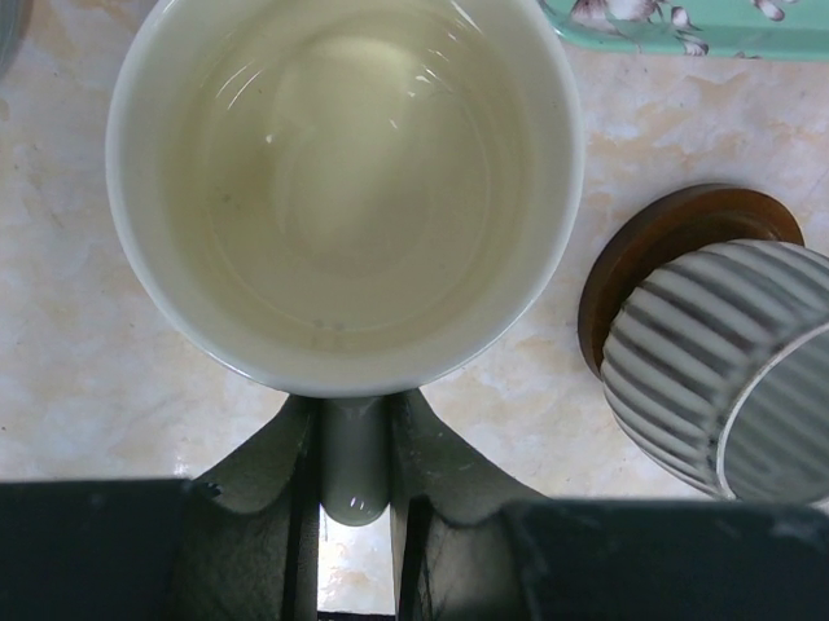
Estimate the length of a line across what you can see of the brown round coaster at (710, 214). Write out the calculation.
Physical size ≈ 9.6 cm
Edges: (577, 320), (769, 196)
Size in pixels = √((769 − 577)² + (320 − 196)²) = 229 px
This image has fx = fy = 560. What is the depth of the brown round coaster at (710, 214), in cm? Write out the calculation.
Depth = focal length × physical size / size in pixels = 560 × 9.6 / 229 = 23.5 cm
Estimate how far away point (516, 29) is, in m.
0.105
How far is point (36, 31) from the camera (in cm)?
17.5
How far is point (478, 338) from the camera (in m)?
0.116
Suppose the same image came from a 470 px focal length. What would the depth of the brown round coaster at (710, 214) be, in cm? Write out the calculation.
Depth = focal length × physical size / size in pixels = 470 × 9.6 / 229 = 19.7 cm
